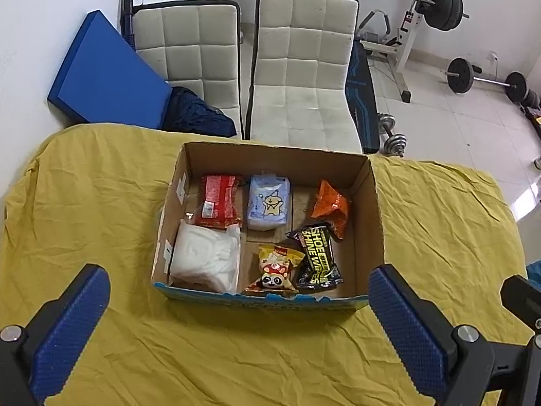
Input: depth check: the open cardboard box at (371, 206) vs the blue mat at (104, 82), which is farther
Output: the blue mat
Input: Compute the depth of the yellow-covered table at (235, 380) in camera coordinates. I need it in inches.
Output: 16.5 inches
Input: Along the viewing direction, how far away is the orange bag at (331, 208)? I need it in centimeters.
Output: 53.4 centimeters
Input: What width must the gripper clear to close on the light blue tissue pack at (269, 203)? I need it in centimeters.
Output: 7.8 centimeters
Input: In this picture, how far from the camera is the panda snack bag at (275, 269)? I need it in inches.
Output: 19.2 inches
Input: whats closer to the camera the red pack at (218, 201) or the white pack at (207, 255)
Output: the white pack
